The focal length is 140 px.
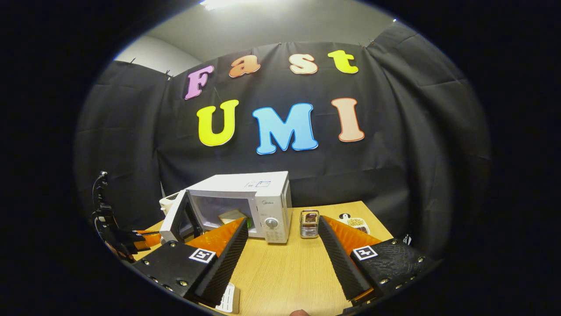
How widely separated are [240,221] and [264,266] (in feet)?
1.114

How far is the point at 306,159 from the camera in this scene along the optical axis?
2.547 feet

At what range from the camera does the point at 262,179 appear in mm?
584

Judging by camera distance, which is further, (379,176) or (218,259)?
(379,176)

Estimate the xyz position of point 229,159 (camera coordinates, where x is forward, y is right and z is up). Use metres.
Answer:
(0.826, -0.323, 0.008)

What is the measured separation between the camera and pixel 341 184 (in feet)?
2.436

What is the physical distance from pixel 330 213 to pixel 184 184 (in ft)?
3.254

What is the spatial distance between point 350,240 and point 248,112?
86.0 centimetres

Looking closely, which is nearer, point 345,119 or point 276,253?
point 276,253

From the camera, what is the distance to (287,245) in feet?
1.376

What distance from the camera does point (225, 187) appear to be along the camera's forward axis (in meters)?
0.480

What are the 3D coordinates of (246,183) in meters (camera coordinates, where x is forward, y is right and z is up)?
(0.528, -0.138, -0.100)

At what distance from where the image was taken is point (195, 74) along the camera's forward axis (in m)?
0.808

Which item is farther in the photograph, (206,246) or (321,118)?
(321,118)

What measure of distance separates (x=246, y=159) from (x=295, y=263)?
2.180 ft

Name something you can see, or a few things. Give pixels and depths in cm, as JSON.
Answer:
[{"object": "wooden tabletop", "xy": [285, 267], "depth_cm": 30.5}]

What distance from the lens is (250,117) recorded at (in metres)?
0.797

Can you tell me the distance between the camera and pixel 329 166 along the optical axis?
2.482ft
